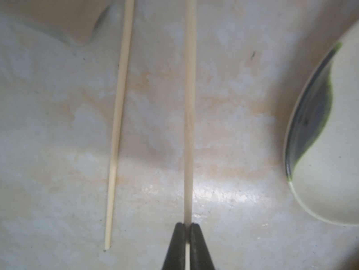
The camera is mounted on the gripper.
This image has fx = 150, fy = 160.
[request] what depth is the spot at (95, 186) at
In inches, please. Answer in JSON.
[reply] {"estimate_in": 4.8}
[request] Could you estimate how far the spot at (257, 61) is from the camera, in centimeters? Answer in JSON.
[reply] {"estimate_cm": 9.9}
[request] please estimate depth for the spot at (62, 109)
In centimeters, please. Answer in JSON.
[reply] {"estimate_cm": 10.5}
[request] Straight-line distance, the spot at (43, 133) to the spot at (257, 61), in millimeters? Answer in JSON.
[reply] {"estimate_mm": 154}
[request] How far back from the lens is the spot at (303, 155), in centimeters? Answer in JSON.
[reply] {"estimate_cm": 11.2}
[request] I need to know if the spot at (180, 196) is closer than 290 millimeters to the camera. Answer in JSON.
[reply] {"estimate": true}
